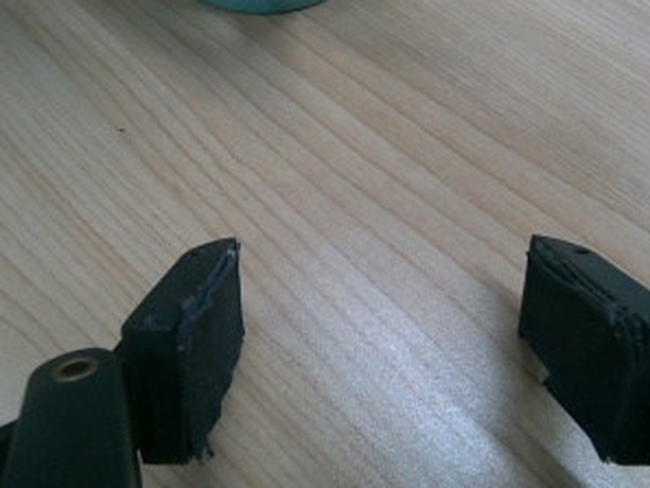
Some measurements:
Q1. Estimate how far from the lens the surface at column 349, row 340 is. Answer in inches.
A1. The surface at column 349, row 340 sits about 4.2 in away.

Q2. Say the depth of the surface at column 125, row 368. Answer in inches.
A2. Approximately 2.5 in.

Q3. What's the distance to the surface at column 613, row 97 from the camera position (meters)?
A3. 0.139 m from the camera.

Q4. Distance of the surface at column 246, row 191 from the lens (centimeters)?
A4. Approximately 13.0 cm.

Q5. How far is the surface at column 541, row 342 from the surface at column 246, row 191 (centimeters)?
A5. They're about 8.2 cm apart.

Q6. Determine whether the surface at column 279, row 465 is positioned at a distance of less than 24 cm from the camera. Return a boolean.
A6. True

